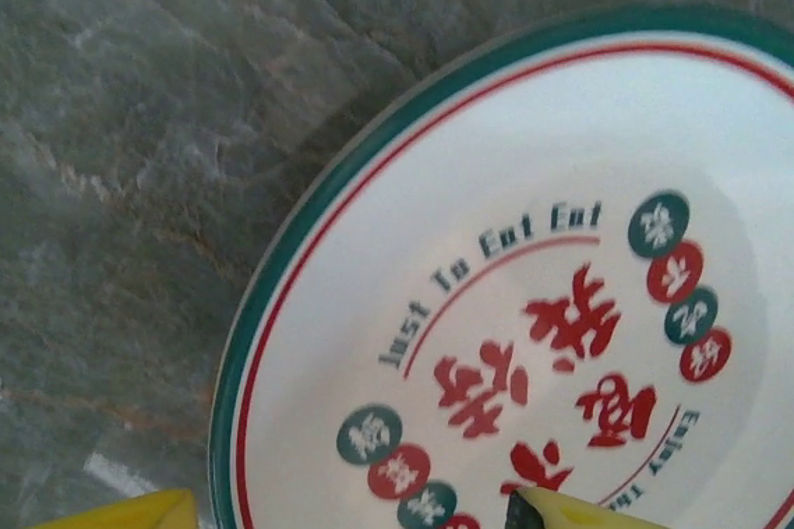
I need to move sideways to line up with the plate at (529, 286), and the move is 4 centimetres to the right.
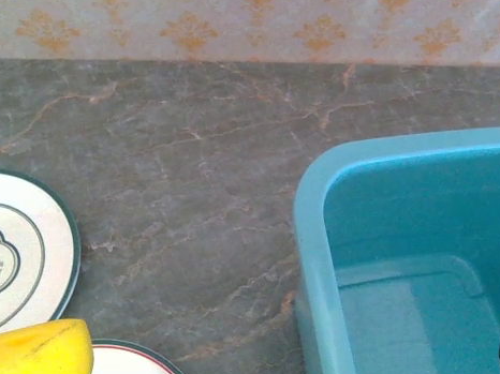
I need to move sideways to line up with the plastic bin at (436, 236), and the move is 12 centimetres to the right.
